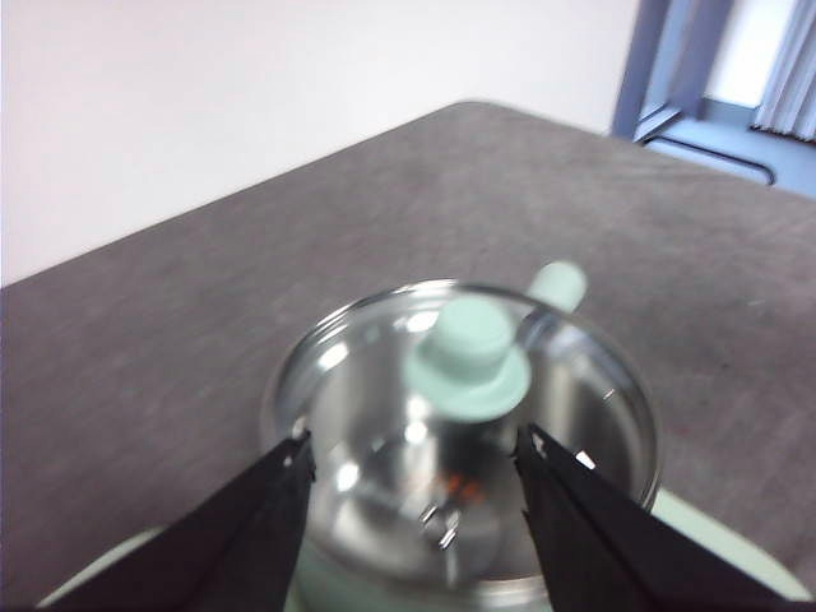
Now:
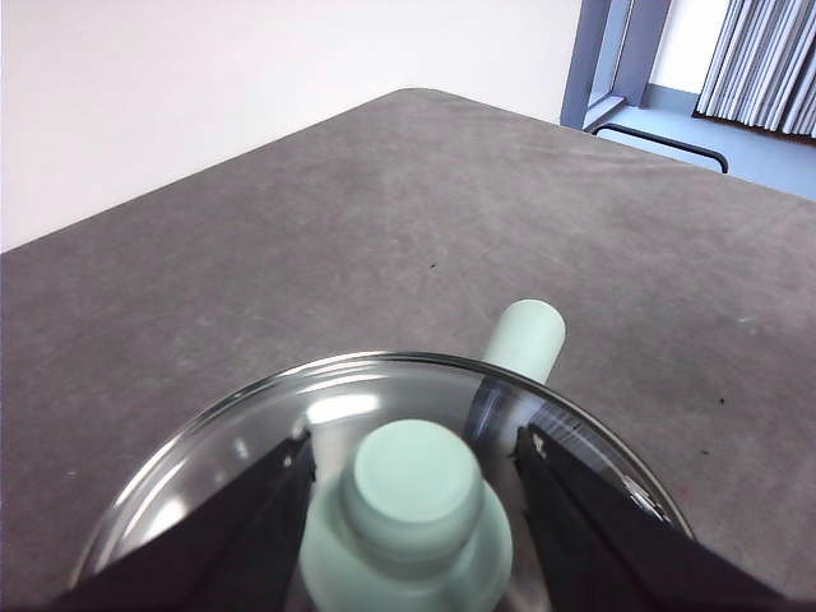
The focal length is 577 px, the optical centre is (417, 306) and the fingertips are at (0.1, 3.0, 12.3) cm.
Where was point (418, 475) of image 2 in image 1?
[475, 324]
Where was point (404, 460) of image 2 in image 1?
[467, 318]
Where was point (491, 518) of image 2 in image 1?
[518, 363]
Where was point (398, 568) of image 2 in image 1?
[462, 372]
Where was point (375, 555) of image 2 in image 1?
[449, 364]
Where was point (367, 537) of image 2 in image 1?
[445, 352]
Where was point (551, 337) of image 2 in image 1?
[574, 289]
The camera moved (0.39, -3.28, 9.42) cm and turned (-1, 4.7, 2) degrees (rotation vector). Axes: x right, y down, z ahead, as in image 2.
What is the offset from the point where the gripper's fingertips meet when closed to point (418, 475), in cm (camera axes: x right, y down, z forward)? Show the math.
Match in image 1: (475, 324)
Lens distortion: small
Corrected for the turn = (475, 324) rotated by (1, -4.7, -2) degrees = (428, 313)
Disparity in y = 313 - 475 = -162 px
Pixels from centre = 313 - 306 = 7 px
Depth = (focal length * move down - pixels from centre * move ahead) / disparity = (577 * (-3.28) - 7 * 9.42) / (-162) = (-1892.56 - 65.94) / (-162) = -1958.5 / (-162) = 12.1 cm
Right of the camera = (x - centre x) * depth / focal length = (418 - 417) * 12.1 / 577 = 0.0 cm
Down from the camera = (y - centre y) * depth / focal length = (475 - 306) * 12.1 / 577 = 3.5 cm
From the fingertips = (right, down, depth) - fingertips = (0.0, 3.5, 12.1) - (0.1, 3.0, 12.3) = (-0.1, 0.5, -0.2) cm
Between the fingers? yes
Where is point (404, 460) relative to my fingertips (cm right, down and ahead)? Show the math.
Match in image 1: (467, 318)
Lens distortion: small
Corrected for the turn = (467, 318) rotated by (1, -4.7, -2) degrees = (420, 307)
Disparity in y = 307 - 460 = -153 px
Pixels from centre = 307 - 306 = 1 px
Depth = (focal length * move down - pixels from centre * move ahead) / disparity = (577 * (-3.28) - 1 * 9.42) / (-153) = (-1892.56 - 9.42) / (-153) = -1901.98 / (-153) = 12.4 cm
Right of the camera = (x - centre x) * depth / focal length = (404 - 417) * 12.4 / 577 = -0.3 cm
Down from the camera = (y - centre y) * depth / focal length = (460 - 306) * 12.4 / 577 = 3.3 cm
From the fingertips = (right, down, depth) - fingertips = (-0.3, 3.3, 12.4) - (0.1, 3.0, 12.3) = (-0.4, 0.3, 0.1) cm
Between the fingers? yes
